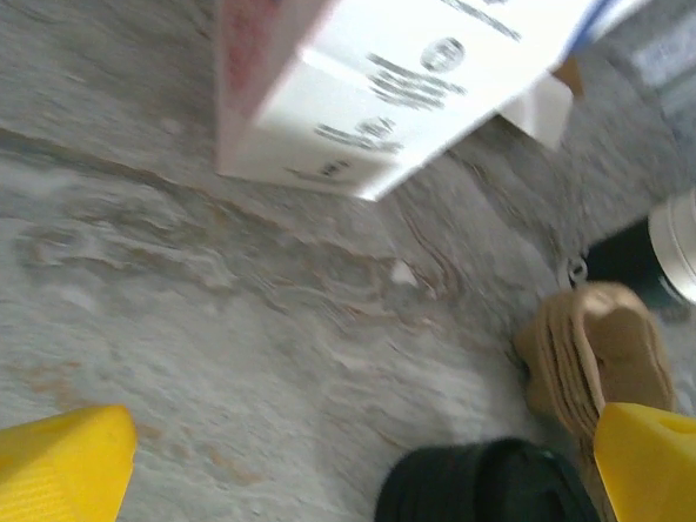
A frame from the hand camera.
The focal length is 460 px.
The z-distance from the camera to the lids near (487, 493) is 21.5 cm.
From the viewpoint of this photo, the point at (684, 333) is 51.8 cm away.
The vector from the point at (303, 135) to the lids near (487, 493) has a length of 20.0 cm.
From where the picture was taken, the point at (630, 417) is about 8.1 cm away.
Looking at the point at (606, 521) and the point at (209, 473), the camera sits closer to the point at (209, 473).
